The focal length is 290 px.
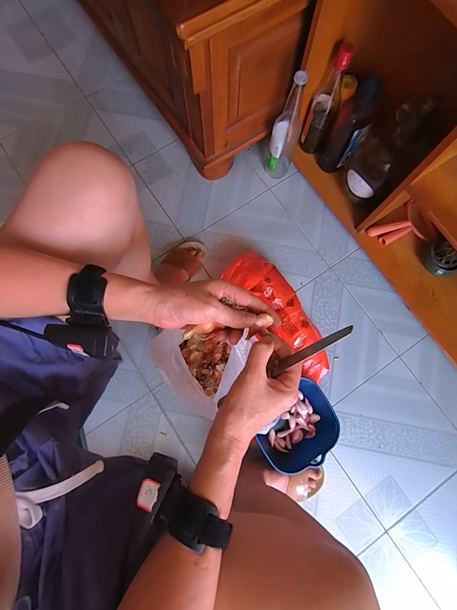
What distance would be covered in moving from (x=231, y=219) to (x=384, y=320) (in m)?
0.515

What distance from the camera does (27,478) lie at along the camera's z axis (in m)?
0.277

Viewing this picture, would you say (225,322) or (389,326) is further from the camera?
(389,326)

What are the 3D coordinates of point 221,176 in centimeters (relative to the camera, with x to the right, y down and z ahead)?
(-2.1, -39.2, 86.9)

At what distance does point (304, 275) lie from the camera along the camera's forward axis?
0.809m

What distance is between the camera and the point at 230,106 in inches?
25.49

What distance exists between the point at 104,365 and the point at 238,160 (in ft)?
2.378

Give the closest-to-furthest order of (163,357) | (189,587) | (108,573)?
1. (189,587)
2. (108,573)
3. (163,357)

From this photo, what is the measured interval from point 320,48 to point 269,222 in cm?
38.3

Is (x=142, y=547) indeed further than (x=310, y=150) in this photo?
No

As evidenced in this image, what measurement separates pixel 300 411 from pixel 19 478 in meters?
0.587

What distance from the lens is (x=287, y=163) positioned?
33.59 inches

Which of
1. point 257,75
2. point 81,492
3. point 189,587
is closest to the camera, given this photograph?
point 189,587

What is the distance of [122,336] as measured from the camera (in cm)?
75.6

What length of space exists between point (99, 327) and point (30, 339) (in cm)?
11.4

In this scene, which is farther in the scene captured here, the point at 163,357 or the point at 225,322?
the point at 163,357

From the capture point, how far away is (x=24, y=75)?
947 millimetres

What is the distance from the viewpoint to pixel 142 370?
0.748m

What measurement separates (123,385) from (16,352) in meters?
0.433

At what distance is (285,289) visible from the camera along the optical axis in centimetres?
72.1

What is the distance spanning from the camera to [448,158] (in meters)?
0.570

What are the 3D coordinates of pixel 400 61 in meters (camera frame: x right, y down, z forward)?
(0.382, -0.542, 0.635)

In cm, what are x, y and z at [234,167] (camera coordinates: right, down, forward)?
(1.7, -42.2, 87.7)
